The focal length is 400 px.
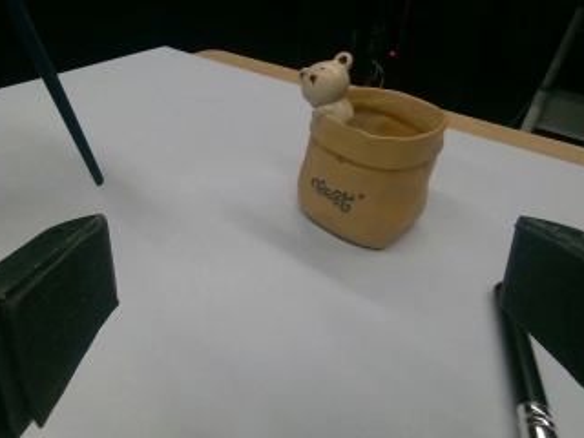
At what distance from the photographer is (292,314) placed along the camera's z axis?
0.210 metres

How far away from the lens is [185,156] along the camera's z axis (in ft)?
1.114

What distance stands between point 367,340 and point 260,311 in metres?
0.057

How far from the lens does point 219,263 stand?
23.8cm

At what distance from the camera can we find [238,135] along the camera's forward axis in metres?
0.375

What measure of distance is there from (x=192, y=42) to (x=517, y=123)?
1.253 meters

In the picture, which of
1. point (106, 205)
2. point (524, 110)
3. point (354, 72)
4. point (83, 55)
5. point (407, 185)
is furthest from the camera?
point (354, 72)

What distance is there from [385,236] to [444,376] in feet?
0.285

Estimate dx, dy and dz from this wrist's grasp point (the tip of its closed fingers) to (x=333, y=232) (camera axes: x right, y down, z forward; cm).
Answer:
(2.3, 0.3, 15.2)

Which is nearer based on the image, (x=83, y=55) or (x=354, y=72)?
(x=83, y=55)

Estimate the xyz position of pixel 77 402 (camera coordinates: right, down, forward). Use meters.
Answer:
(-0.093, 0.080, 0.167)

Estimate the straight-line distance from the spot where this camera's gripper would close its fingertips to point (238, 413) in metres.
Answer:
0.097

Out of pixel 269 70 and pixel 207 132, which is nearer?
pixel 207 132

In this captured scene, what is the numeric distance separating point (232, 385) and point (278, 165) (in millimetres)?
199

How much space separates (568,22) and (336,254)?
1.534 meters

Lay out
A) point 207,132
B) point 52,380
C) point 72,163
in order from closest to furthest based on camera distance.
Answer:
point 52,380 < point 72,163 < point 207,132

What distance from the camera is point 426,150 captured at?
216 mm

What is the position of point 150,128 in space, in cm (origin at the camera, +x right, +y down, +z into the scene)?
(-13.8, -8.8, 37.9)

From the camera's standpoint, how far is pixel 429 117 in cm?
24.2

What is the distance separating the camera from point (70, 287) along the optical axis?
6.8 cm

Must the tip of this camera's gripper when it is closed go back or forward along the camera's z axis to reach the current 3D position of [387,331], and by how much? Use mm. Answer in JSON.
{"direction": "forward", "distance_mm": 91}

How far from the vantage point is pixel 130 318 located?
0.203 meters

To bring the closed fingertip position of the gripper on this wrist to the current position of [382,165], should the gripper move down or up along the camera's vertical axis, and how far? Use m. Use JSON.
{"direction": "up", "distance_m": 0.035}

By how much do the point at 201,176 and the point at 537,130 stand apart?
157.0cm

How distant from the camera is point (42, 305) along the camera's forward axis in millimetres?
61

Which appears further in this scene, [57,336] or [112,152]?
[112,152]

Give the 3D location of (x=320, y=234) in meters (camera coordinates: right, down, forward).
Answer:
(0.018, 0.010, 0.263)
